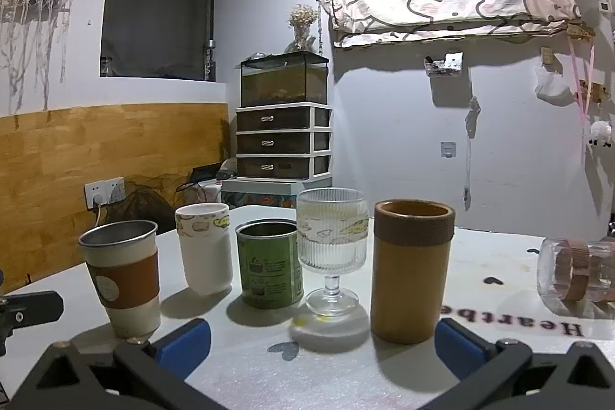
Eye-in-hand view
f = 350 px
Prompt: Tell me: right or left, which way does the tall tan cylinder cup near (412, 230) have to move to be centred across the width of the photo?
1: right
2: left
Response: 2

Prompt: Is the width of the tall tan cylinder cup near (412, 230) too great for fingers that open to 13 cm?
1: No
2: Yes
Response: 1

Prompt: Taking the tall tan cylinder cup near (412, 230) as the fixed target, in which direction, right or left, must the white ceramic cup near (202, 225) travel within the frame?
1: left
2: right
Response: 2

Prompt: which way does the green tin near (267, 245) need to move to get to the tall tan cylinder cup near (412, 230)? left or right?
1: right
2: left
Response: 1

